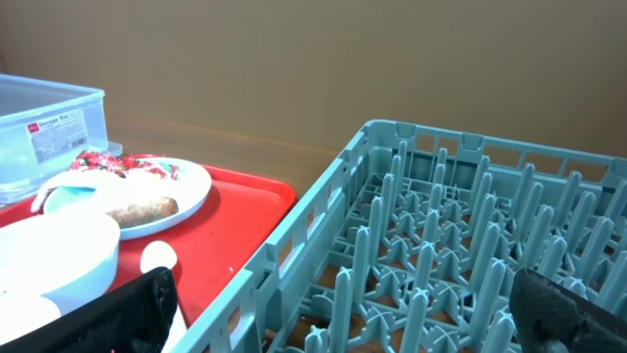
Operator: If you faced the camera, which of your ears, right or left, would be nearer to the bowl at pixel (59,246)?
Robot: Right
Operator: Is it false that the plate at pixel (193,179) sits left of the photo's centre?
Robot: No
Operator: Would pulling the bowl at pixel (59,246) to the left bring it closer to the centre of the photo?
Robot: No
